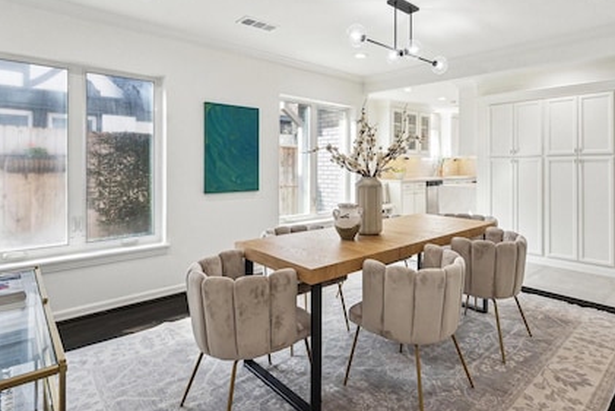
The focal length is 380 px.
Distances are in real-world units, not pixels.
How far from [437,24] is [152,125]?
110 inches

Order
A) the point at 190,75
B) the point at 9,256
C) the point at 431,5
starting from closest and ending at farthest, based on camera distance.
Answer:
the point at 431,5, the point at 9,256, the point at 190,75

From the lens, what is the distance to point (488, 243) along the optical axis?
2.37 metres

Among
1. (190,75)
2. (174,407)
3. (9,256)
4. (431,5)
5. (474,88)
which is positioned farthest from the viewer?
(474,88)

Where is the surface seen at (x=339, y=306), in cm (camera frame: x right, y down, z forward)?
(31, 87, 342)

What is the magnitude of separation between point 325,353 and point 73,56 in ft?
9.88

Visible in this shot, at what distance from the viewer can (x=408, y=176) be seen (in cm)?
688

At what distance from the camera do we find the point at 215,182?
4.10 metres

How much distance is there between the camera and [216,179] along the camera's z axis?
411cm

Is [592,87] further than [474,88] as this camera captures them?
No

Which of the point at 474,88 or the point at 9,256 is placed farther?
the point at 474,88

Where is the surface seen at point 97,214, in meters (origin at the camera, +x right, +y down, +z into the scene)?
(-1.78, 0.05, 3.63)

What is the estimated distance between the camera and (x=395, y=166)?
666 cm

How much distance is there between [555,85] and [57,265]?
524cm

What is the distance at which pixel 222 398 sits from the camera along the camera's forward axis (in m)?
2.21

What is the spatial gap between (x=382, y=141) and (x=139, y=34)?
3.99 meters

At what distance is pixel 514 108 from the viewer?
4.41 metres

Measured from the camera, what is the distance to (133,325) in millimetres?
3275

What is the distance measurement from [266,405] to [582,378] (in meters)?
1.80

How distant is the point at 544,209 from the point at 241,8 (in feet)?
12.9

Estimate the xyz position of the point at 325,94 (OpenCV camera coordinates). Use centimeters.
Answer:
(26, -147, 495)

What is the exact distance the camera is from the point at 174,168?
3855 mm

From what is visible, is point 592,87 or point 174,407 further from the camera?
point 592,87
